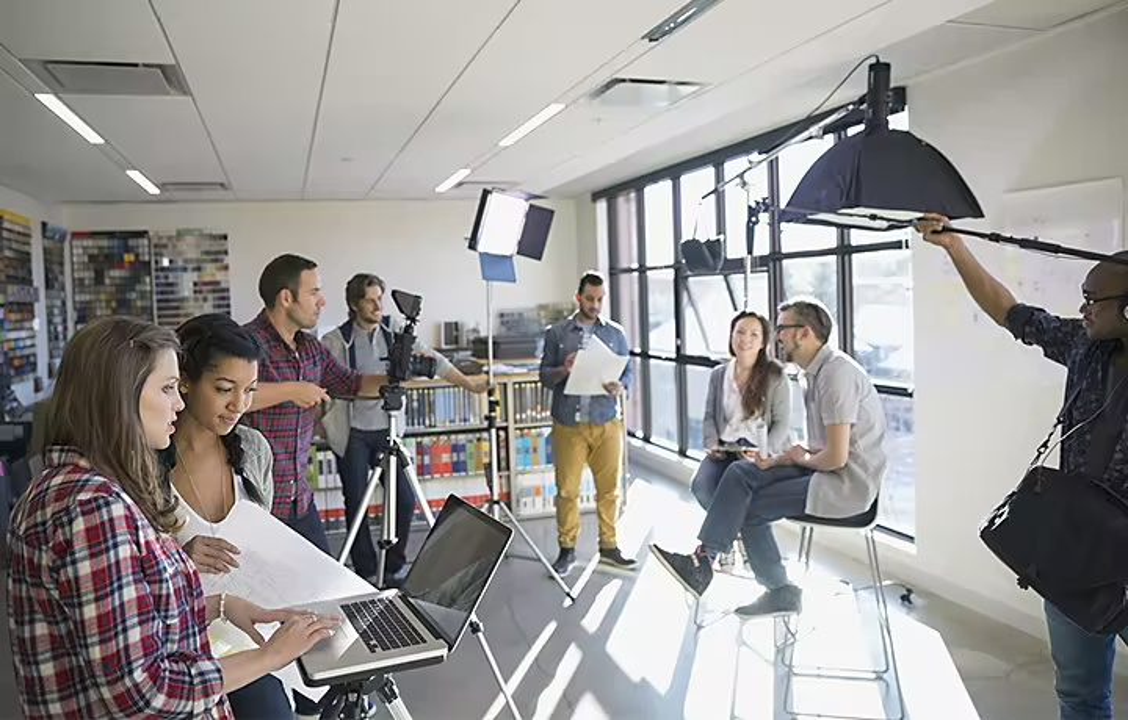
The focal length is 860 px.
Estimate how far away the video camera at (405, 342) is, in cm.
339.8
